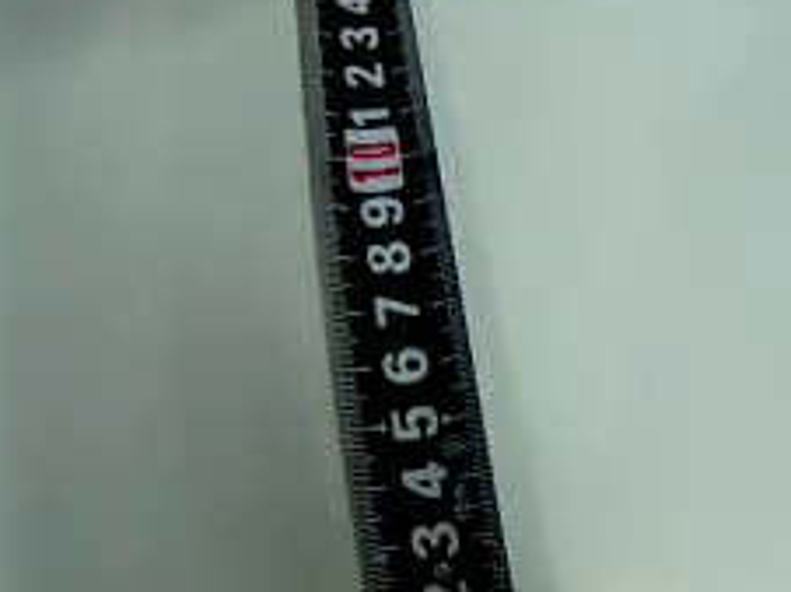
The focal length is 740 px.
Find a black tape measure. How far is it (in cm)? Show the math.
Position in the image: (414, 446)
Opposite edges: (327, 291), (454, 268)
Span in pixels = √((454 - 327)² + (291 - 268)²) = 129 px
True span ≈ 2.2 cm
Depth = focal length × true span / span in pixels = 740 × 2.2 / 129 = 12.6 cm
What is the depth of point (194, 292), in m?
0.147
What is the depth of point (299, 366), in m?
0.142
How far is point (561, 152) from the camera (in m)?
0.149
